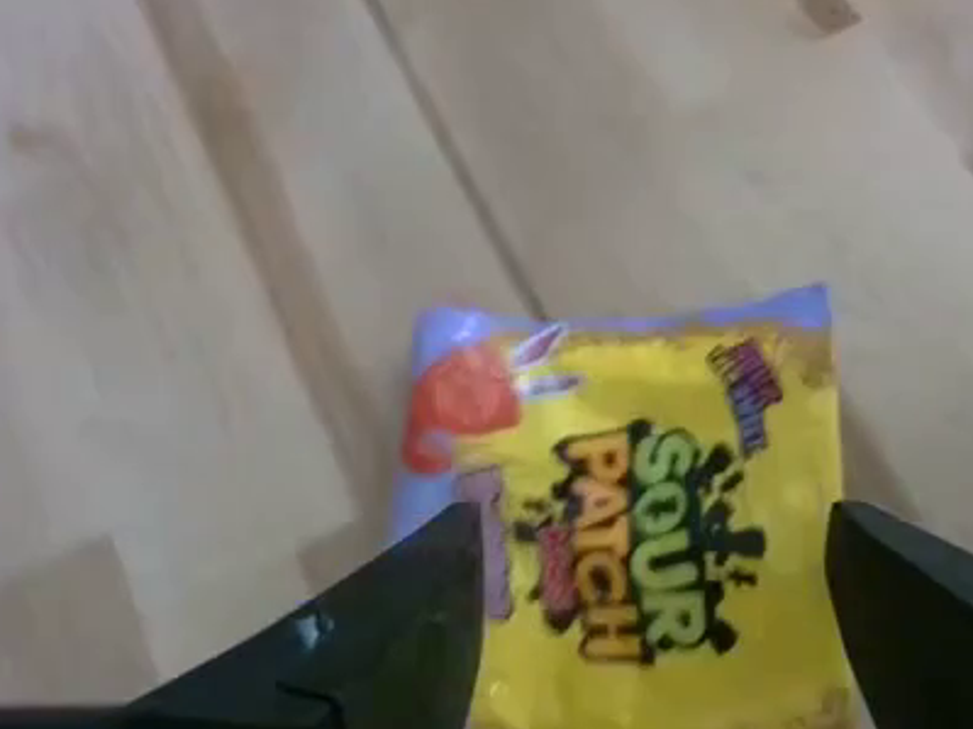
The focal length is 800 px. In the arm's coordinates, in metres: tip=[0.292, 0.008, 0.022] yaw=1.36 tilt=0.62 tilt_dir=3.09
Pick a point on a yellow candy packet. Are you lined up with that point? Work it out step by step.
Yellow candy packet: at (645, 561)
Where the gripper would land if lowered straight down: (683, 551)
Error right in the image ≈ -0.007 m
Error up in the image ≈ -0.001 m
Image right, in the arm's axes = (cos(yaw), sin(yaw)) = (cos(1.36), sin(1.36)) = (0.209, 0.978)
Image up, in the arm's axes = (-sin(yaw), cos(yaw)) = (-0.978, 0.209)
Move = error right · image right + error up · image up = -0.007 · (0.209, 0.978) + (-0.001) · (-0.978, 0.209) = (0.000, -0.007) m
Goal = tip + move = (0.292, 0.008) + (0.000, -0.007) = (0.292, 0.001) m
Distance to move = √(0.000² + (-0.007)²) = 0.007 m
Lined up (within 0.02 m)? 0.007 < 0.02, so yes
